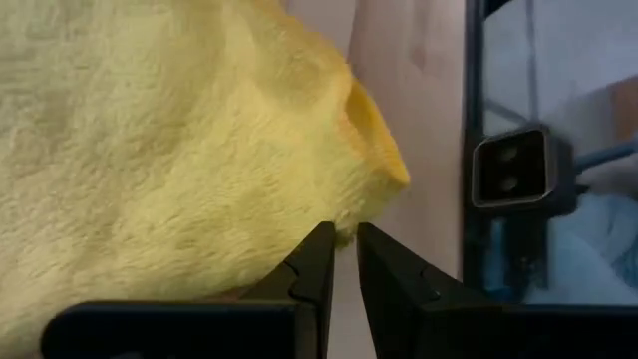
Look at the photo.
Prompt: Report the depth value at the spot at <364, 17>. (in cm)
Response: About 19.7 cm

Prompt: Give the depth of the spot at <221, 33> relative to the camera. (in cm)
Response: About 13.6 cm

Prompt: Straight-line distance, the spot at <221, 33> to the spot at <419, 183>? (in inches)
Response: About 5.1 in

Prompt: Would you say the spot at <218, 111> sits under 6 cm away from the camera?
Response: No

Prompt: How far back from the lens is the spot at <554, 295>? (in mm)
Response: About 196 mm

